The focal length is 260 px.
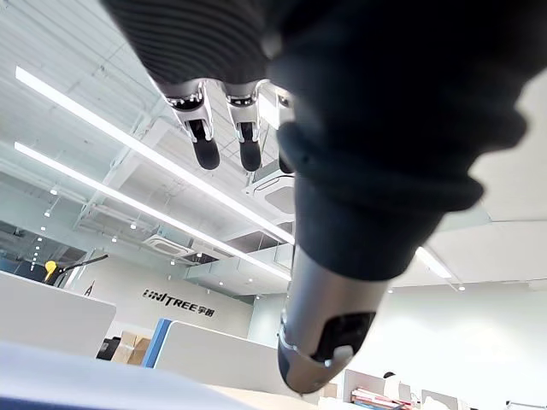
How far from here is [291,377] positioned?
7.2 centimetres

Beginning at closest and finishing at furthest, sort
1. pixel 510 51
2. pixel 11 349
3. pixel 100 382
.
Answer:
pixel 510 51, pixel 100 382, pixel 11 349

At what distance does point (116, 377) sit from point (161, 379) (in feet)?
0.171

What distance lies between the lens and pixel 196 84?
93mm

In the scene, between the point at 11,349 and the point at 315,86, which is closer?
the point at 315,86

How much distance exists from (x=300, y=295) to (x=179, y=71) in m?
0.067

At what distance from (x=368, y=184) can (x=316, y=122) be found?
0.016 m

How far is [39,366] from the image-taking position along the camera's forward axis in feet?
0.526

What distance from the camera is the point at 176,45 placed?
6.1 cm

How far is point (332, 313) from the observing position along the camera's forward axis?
0.197 ft

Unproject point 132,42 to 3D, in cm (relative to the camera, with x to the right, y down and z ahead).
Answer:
(-3.6, -4.1, 6.2)

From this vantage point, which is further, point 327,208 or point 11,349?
point 11,349

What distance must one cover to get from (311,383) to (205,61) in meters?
0.089

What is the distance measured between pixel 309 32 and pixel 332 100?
12mm

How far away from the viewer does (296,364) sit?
68mm

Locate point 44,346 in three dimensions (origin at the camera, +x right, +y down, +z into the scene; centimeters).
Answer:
(-78.4, 44.3, 85.2)

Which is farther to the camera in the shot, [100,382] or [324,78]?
[100,382]

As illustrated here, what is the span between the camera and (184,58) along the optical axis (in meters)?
0.066

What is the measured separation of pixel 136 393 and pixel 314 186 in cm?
18.2

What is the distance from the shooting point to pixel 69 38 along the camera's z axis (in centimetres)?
186.3

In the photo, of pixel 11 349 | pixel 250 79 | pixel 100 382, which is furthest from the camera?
pixel 11 349

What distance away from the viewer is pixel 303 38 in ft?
0.152

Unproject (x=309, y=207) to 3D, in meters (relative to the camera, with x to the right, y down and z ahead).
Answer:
(0.006, -0.001, 0.058)
